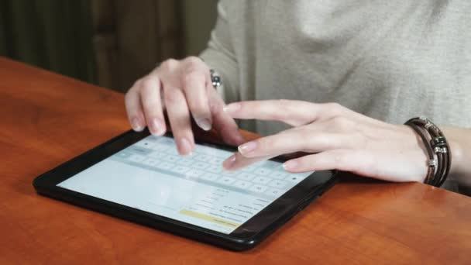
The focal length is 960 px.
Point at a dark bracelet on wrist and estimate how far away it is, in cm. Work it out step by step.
Position in the image: (433, 149)
Edges: (422, 117), (442, 184)
Span in the image = √((442 - 422)² + (184 - 117)²) = 70 px
Real span ≈ 5.8 cm
Distance = focal length · real span / span in the image = 960 · 5.8 / 70 = 79.5 cm
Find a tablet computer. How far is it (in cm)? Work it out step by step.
Position in the image: (184, 188)
Edges: (38, 177), (319, 195)
Span in the image = √((319 - 38)² + (195 - 177)²) = 282 px
Real span ≈ 22.3 cm
Distance = focal length · real span / span in the image = 960 · 22.3 / 282 = 75.9 cm
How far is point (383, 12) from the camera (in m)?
0.993
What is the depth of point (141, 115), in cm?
86.9
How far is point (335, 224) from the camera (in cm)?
72.4
